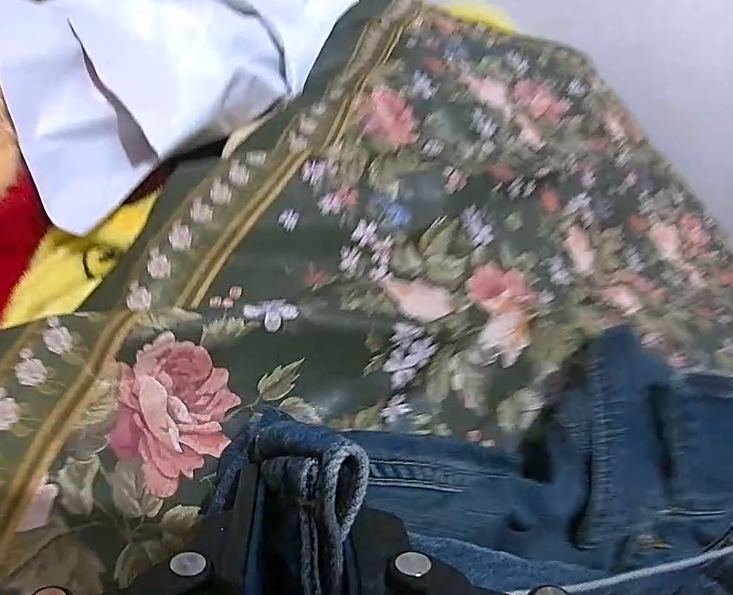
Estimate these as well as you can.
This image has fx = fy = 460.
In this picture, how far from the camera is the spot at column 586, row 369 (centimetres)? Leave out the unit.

20

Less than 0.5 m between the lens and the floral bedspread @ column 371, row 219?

yep

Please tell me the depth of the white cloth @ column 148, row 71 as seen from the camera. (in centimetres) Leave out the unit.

26

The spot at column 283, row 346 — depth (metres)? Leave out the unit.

0.17

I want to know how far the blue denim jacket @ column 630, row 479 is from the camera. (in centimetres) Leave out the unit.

18

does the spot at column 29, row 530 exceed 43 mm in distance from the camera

yep

